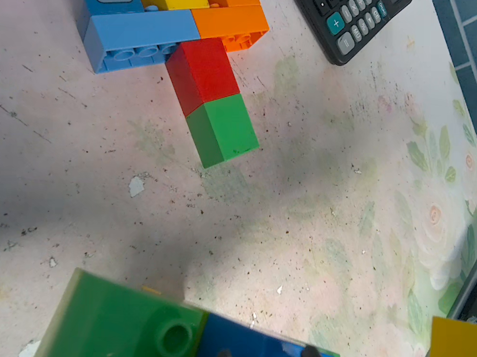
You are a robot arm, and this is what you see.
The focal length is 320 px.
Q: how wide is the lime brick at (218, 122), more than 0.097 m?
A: No
